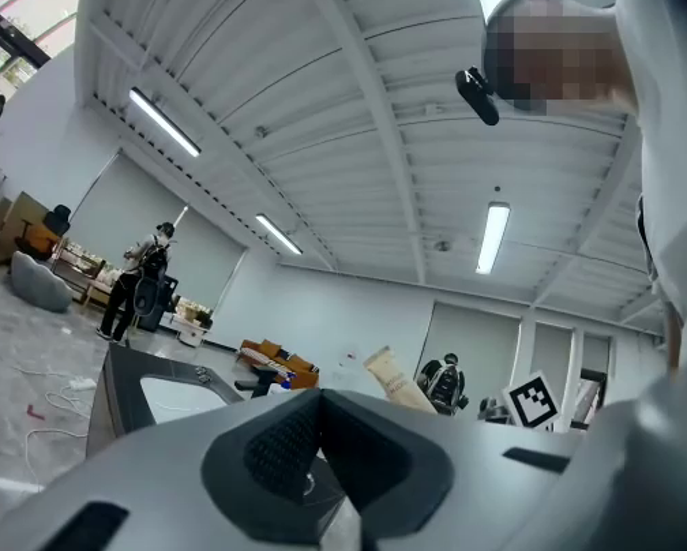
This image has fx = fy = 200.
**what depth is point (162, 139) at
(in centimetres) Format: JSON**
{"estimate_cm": 234.0}

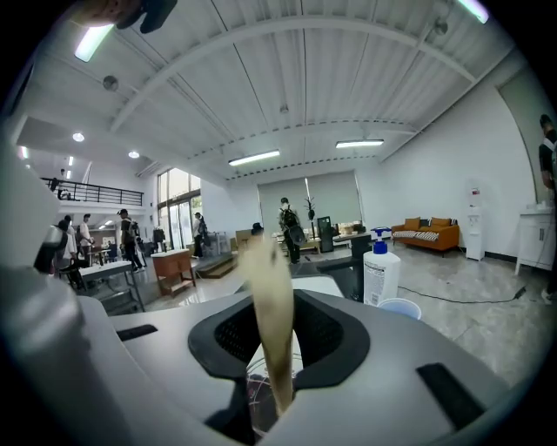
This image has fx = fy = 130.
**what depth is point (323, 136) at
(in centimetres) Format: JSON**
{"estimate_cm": 268.5}

